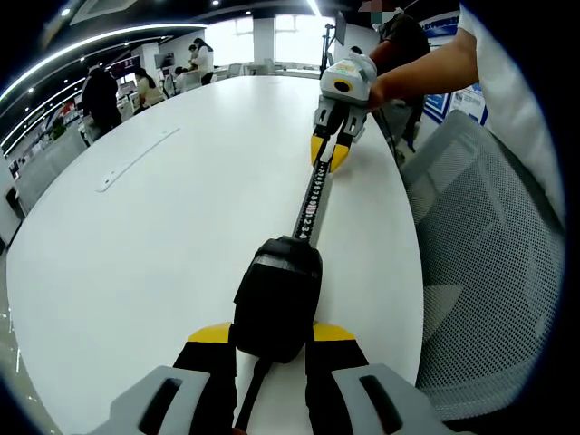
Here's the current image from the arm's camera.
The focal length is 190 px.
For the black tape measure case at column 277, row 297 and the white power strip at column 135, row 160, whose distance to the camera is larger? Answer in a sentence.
The white power strip is further away.
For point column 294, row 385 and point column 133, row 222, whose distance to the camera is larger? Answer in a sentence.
Point column 133, row 222 is further away.
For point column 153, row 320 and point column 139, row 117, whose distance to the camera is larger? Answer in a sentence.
Point column 139, row 117 is further away.
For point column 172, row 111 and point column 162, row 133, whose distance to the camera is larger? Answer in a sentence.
Point column 172, row 111 is further away.
